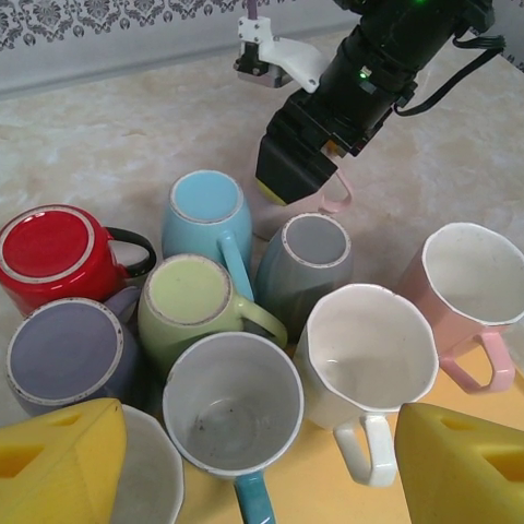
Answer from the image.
Does a band rising from the image's bottom edge touch the pink mug at 479,273 before it touches the blue-handled mug at 231,405?
No.
With x increasing toward the image's left edge, which of the blue-handled mug at 231,405 or the pink mug at 479,273 has the smaller x?
The pink mug.
If this photo were cropped to just its left half, would most of the white mug at 370,349 survive the crop?
No.
Sliding the white mug at 370,349 straight sideways in the image until it meets the pink mug at 479,273, which direction would it travel: right or left?
Right.
A scanner reads this picture one horizontal line at a time, beginning with the bottom line. Which of the blue-handled mug at 231,405 or the pink mug at 479,273 does it reach first?
The blue-handled mug.
